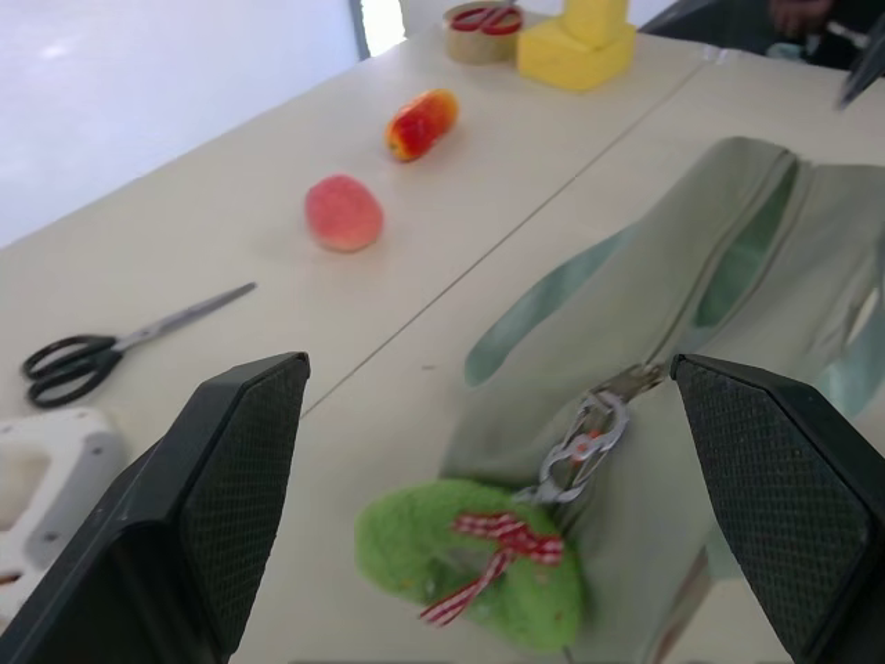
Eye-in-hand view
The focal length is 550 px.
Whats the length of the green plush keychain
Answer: 7.1 cm or so.
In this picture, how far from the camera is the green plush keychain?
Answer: Looks like 15.7 cm.
